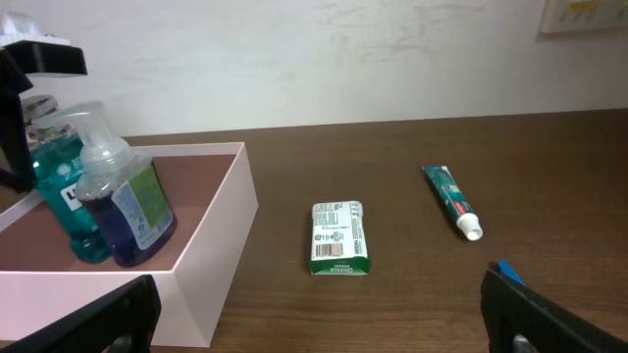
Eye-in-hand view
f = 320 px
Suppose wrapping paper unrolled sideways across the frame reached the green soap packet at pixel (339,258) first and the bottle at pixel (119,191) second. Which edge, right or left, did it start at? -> Right.
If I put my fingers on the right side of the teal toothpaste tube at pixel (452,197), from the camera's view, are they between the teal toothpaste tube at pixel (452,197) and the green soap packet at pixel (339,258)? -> No.
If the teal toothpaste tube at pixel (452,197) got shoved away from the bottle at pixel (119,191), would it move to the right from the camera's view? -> Yes.
